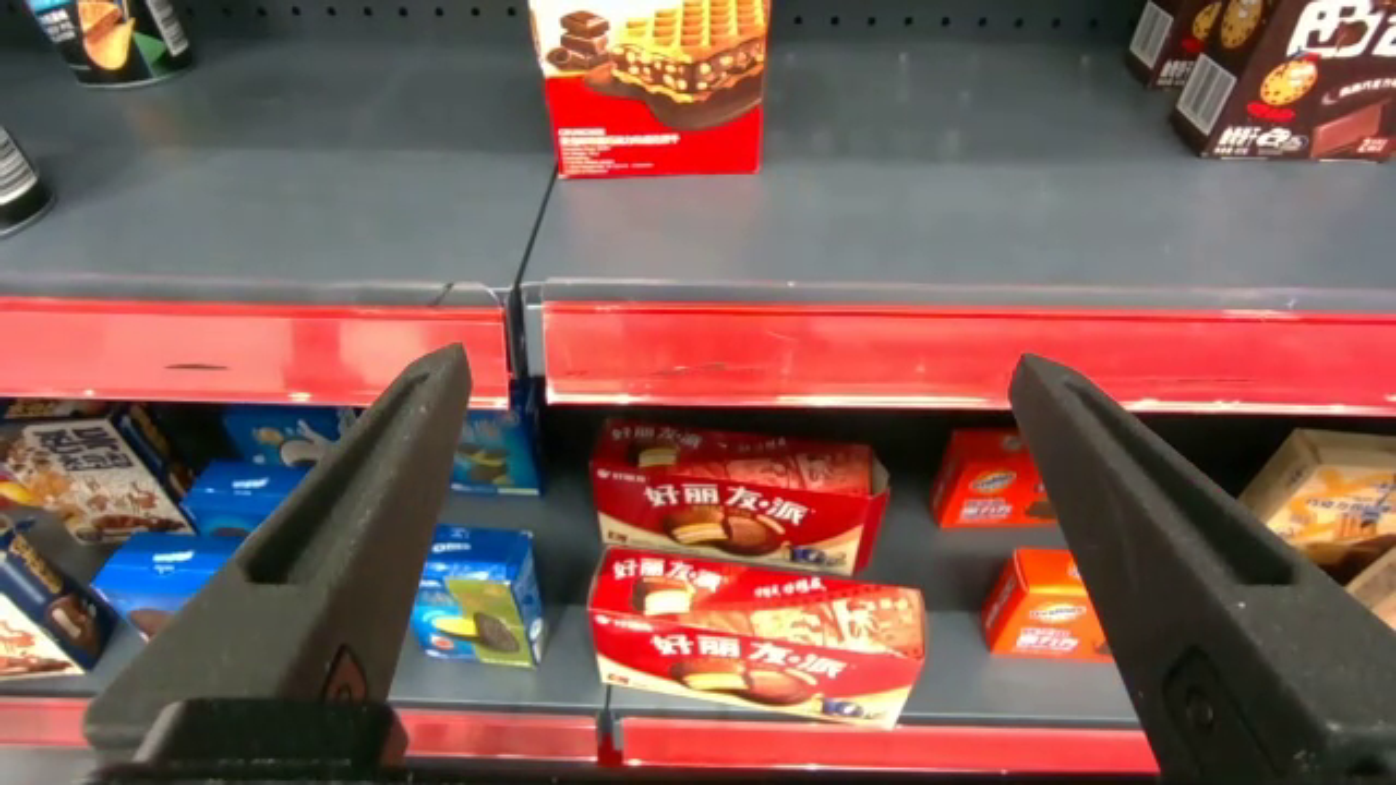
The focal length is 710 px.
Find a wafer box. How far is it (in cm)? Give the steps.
Location: (729, 633)
Edge pixels: (589, 614), (922, 662)
Span in the image = √((922 − 589)² + (662 − 614)²) = 336 px
Real span ≈ 23.1 cm
Distance = focal length × real span / span in the image = 710 × 23.1 / 336 = 48.8 cm
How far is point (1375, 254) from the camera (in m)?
0.285
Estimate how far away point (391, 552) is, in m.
0.090
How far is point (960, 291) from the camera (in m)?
0.273
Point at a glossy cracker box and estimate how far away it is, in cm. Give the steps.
Location: (773, 500)
Edge pixels: (594, 481), (882, 513)
Span in the image = √((882 − 594)² + (513 − 481)²) = 290 px
Real span ≈ 24.0 cm
Distance = focal length × real span / span in the image = 710 × 24.0 / 290 = 58.8 cm
